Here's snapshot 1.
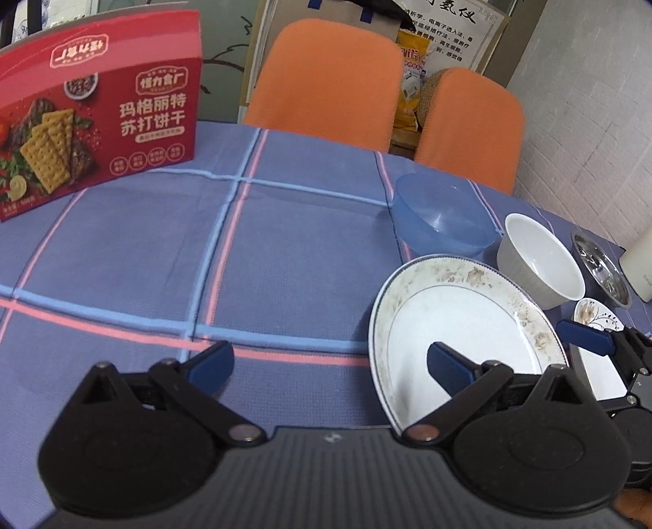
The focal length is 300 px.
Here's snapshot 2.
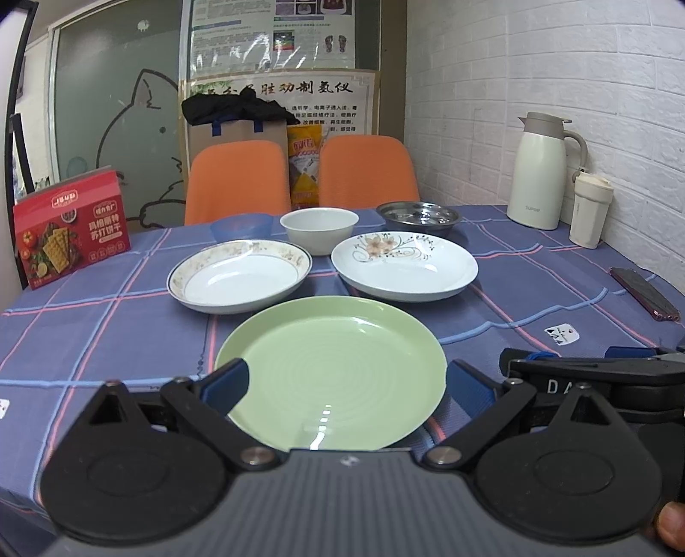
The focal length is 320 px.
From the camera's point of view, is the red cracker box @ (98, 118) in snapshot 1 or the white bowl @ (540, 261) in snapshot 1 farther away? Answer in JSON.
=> {"answer": "white bowl"}
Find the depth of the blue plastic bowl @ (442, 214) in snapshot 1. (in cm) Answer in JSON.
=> {"answer_cm": 30.1}
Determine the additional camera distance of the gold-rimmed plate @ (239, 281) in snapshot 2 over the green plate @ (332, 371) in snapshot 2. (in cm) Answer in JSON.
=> {"answer_cm": 12.5}
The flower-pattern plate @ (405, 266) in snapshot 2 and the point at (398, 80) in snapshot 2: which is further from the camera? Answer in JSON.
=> {"answer": "point at (398, 80) in snapshot 2"}
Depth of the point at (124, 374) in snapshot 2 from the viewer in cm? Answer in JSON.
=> {"answer_cm": 22.6}
